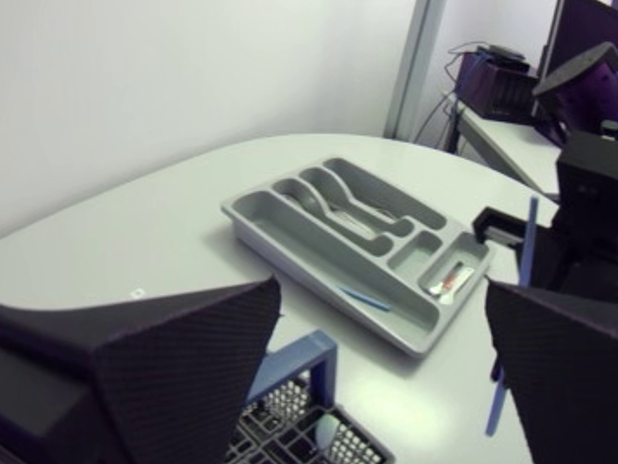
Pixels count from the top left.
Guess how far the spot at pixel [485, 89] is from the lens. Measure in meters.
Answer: It's about 1.205 m away.
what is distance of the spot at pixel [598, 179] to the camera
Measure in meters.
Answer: Depth: 0.161 m.
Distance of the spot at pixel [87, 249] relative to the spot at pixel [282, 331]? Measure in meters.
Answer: It's about 0.330 m.
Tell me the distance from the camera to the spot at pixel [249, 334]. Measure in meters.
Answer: The camera is 0.093 m from the spot at pixel [249, 334].
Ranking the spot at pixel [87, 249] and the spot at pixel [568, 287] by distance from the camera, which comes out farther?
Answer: Probably the spot at pixel [87, 249].
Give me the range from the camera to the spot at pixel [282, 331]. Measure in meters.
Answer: Roughly 0.483 m.
